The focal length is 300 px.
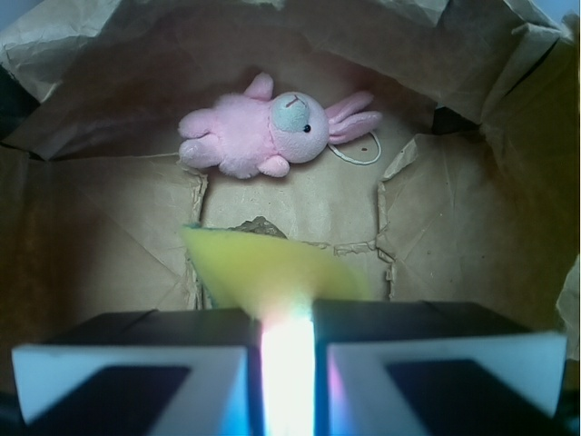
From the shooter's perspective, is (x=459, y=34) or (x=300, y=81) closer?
(x=459, y=34)

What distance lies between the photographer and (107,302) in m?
0.164

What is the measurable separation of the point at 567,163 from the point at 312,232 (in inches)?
4.64

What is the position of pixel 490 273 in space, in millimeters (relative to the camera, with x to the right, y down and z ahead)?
(128, 31, 172)

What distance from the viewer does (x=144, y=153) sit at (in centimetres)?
16.9

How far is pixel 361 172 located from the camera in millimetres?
179

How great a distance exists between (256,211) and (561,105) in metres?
0.142

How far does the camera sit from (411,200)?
0.176m

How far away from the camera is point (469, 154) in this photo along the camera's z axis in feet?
0.563

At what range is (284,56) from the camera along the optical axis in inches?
5.90

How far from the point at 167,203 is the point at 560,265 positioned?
0.659ft

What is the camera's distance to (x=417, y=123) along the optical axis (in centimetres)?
18.0

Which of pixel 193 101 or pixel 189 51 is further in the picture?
pixel 193 101

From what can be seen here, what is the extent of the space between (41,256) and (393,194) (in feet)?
0.670

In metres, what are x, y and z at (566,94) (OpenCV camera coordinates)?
(0.098, -0.043, 0.088)

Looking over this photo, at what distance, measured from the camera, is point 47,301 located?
6.30 inches

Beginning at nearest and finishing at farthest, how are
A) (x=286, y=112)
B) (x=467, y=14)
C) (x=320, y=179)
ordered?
(x=467, y=14), (x=286, y=112), (x=320, y=179)

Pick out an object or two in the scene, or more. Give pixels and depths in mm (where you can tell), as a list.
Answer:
- green sponge (268,272)
- pink bunny (271,134): 153 mm
- brown paper bag (435,228): 179 mm
